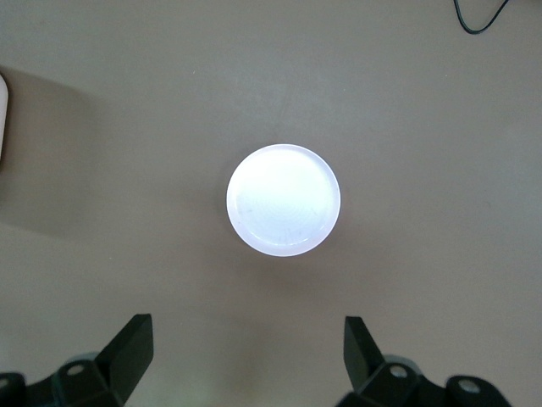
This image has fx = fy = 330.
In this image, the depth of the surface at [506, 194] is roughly 0.531 m.
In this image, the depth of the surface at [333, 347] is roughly 0.581 m.
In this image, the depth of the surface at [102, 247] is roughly 0.566 m.
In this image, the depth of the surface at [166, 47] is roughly 0.512 m.
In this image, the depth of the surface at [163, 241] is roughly 0.561 m.
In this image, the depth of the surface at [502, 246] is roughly 0.544 m.
